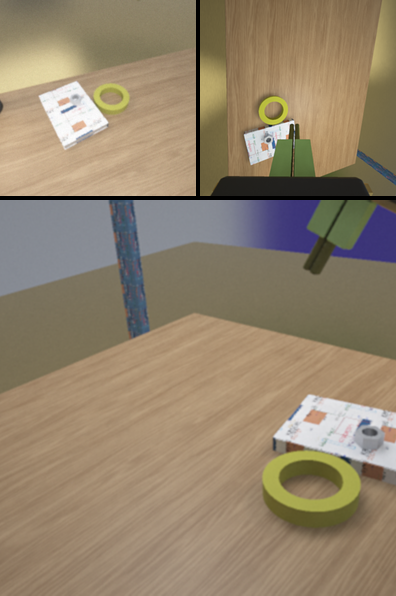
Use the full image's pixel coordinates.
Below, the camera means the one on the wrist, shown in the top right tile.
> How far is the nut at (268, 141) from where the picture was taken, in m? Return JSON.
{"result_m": 0.406}
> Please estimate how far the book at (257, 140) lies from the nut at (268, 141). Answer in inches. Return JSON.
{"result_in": 1.7}
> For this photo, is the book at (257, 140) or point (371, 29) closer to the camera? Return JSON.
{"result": "book at (257, 140)"}
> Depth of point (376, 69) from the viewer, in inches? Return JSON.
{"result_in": 80.1}
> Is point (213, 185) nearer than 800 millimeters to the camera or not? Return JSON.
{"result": false}
